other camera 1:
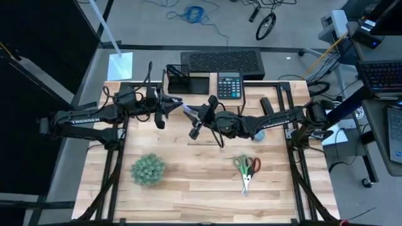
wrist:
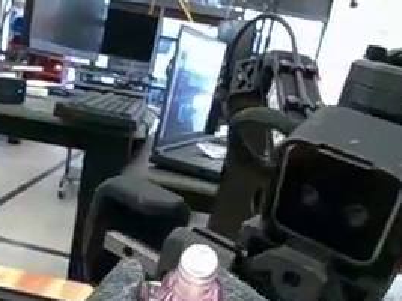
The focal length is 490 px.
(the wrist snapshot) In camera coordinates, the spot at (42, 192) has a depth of 3805mm.
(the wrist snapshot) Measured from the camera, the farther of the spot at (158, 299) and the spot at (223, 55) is the spot at (223, 55).
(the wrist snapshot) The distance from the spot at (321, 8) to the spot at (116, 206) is 4516mm.
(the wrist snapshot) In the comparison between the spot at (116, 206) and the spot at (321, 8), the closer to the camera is the spot at (116, 206).
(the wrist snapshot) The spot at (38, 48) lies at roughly 1000mm from the camera.
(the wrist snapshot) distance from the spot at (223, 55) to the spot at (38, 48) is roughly 556mm
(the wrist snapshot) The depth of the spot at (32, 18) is 948mm.
